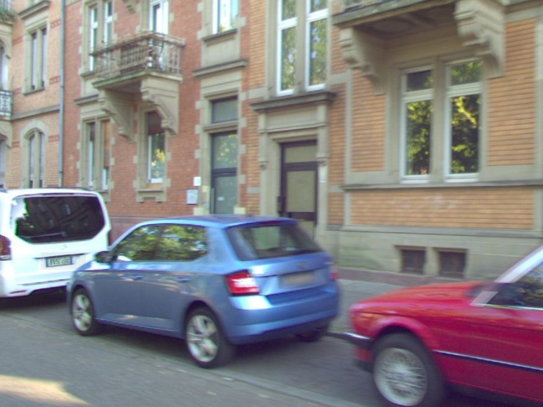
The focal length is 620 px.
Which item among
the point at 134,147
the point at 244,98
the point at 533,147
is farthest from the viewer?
the point at 134,147

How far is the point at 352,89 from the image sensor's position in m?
11.7

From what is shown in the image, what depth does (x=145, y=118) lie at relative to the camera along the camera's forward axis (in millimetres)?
17748

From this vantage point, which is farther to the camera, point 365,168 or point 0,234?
point 365,168

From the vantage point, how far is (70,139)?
20.8 meters

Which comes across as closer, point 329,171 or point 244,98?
point 329,171

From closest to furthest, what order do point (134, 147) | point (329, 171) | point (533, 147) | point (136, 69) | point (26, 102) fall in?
point (533, 147) < point (329, 171) < point (136, 69) < point (134, 147) < point (26, 102)

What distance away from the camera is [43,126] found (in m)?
22.4

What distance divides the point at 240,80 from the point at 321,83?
241cm

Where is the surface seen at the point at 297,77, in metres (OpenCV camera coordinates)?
(0.64, -2.98, 14.95)

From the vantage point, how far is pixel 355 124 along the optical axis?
1167cm

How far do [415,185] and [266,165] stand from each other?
4.04 m

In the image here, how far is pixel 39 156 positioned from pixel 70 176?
297 cm

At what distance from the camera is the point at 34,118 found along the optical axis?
22.7 m

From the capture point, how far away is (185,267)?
629cm

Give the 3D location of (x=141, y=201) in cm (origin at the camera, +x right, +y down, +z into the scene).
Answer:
(-354, -4, 1740)

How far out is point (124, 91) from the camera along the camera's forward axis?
57.5 feet

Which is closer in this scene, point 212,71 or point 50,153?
point 212,71

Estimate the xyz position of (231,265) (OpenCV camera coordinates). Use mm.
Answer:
(-371, 563, 5850)

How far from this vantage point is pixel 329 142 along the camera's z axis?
12.3m

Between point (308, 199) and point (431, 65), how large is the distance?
387 cm

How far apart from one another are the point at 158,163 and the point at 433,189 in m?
10.3

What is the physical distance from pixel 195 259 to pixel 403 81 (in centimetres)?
644
